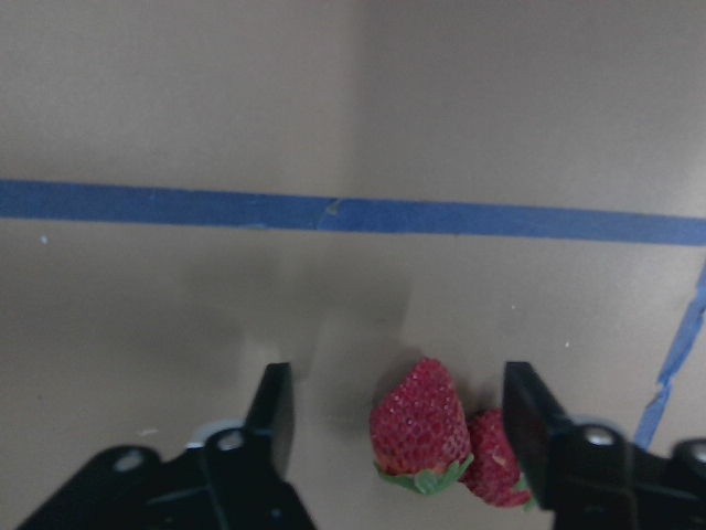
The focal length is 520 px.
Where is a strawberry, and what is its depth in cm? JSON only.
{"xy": [420, 438], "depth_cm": 15.1}
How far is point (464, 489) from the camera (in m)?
0.202
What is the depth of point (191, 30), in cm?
11.8
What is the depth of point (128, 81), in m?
0.119
